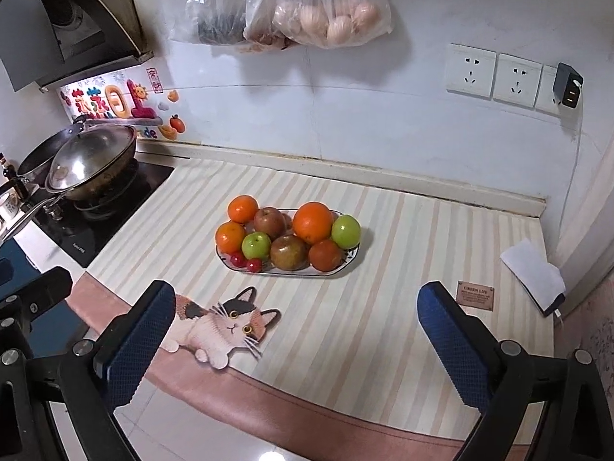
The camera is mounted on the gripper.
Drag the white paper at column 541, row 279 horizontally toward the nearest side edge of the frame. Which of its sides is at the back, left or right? Left.
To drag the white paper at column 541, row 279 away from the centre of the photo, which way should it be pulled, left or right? Right.
